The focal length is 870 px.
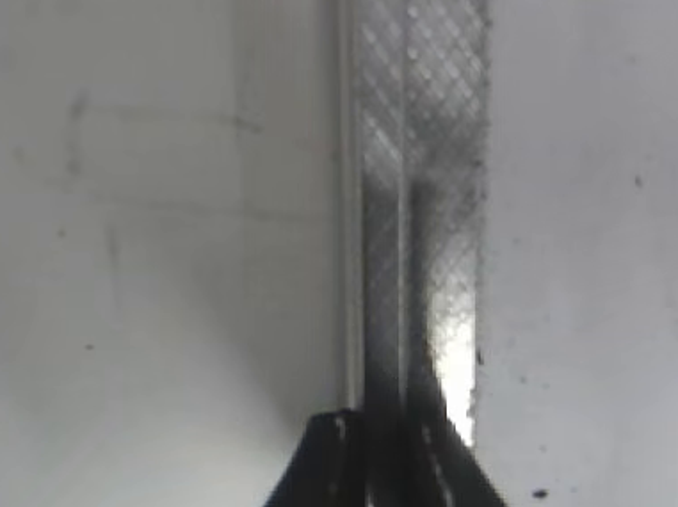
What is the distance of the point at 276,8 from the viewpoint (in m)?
0.106

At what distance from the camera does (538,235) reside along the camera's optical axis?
11.9 centimetres

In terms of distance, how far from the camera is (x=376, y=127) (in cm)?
11.1

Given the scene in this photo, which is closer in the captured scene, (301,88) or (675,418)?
(301,88)

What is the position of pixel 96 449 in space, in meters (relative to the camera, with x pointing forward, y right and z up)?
(0.123, -0.034, -0.027)

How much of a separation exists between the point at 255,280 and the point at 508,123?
0.039m

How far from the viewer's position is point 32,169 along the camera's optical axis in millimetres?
110

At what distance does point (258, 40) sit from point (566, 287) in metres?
0.054

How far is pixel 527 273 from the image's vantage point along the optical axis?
0.395 ft

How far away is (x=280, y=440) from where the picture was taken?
0.125m

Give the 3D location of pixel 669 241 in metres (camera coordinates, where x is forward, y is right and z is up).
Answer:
(0.121, 0.046, 0.002)

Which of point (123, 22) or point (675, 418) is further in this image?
point (675, 418)

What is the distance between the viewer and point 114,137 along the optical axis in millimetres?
109

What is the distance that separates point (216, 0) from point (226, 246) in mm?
31

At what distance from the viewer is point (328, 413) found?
121 mm

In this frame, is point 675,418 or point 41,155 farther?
point 675,418

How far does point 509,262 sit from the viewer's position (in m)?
0.120

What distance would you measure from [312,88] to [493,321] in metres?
0.041

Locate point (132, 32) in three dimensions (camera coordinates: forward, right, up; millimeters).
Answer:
(106, -25, 26)
